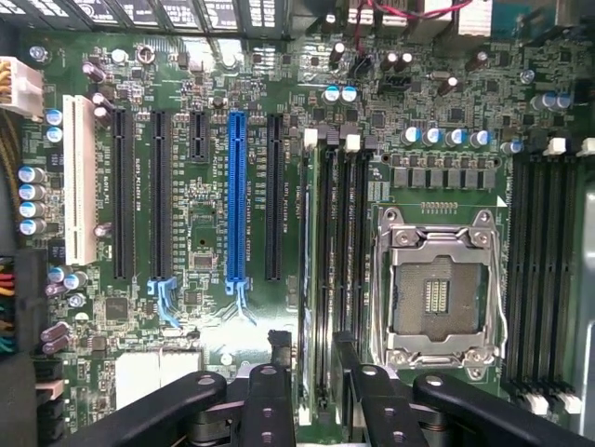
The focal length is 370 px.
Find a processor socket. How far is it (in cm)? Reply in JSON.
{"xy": [437, 309], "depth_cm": 21.5}
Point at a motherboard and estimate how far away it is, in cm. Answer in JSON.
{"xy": [230, 197], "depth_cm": 20.1}
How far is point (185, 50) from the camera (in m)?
0.20
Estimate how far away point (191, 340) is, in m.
0.21
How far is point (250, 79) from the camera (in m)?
0.20
